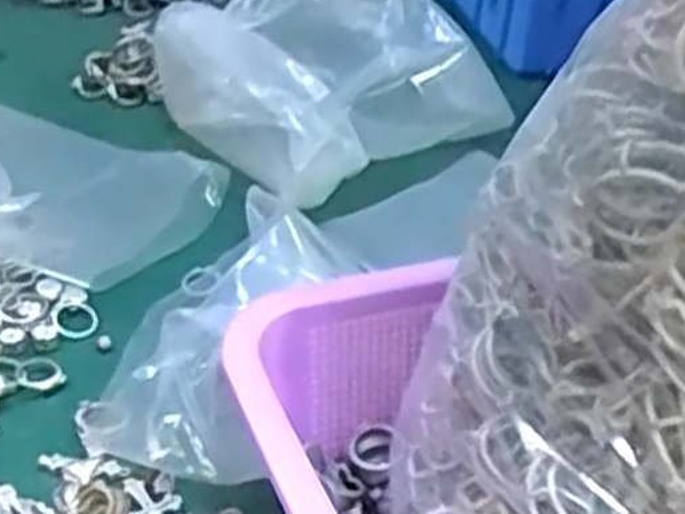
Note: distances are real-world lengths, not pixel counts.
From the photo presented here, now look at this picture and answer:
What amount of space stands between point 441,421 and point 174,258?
0.24 meters

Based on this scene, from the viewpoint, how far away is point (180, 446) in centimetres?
41.4

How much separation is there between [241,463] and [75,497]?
6.6 cm

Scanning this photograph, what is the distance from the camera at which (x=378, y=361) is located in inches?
16.09

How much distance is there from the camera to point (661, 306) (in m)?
0.23

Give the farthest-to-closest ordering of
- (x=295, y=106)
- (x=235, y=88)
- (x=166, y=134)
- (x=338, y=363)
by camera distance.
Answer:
(x=166, y=134), (x=235, y=88), (x=295, y=106), (x=338, y=363)

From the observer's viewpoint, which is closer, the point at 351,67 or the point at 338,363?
the point at 338,363

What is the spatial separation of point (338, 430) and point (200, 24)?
28.8cm

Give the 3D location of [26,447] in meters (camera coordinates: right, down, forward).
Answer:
(-0.130, 0.078, 0.417)

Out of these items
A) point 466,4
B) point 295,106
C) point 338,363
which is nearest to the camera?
point 338,363

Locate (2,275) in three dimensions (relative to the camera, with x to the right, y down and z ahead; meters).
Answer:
(-0.166, 0.009, 0.498)

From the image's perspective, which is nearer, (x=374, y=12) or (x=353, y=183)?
(x=353, y=183)

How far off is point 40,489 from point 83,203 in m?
0.20

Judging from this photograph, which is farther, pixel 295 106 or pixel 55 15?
pixel 55 15

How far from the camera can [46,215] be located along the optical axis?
545mm

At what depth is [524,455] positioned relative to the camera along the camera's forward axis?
0.28 metres

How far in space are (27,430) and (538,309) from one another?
233 mm

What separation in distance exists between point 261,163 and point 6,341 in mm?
230

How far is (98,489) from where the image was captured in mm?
399

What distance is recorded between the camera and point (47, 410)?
438 mm

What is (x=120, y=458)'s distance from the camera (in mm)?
411

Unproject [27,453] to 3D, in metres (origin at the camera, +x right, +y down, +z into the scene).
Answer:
(-0.128, 0.080, 0.415)

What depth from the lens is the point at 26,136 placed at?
60.5 centimetres
